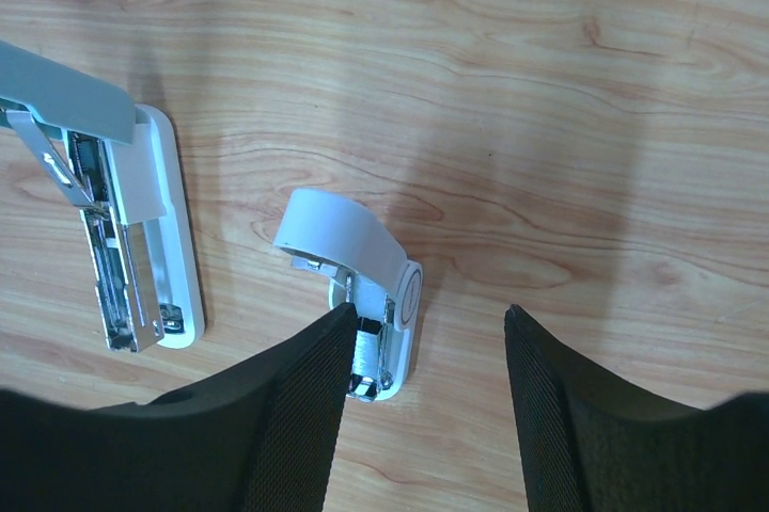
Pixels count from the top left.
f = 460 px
From the camera, how far is the stapler at x=113, y=171? Answer: about 16.5 centimetres
Does the end effector have to travel left to line up with the stapler at x=113, y=171? Reply YES or NO. Answer: YES
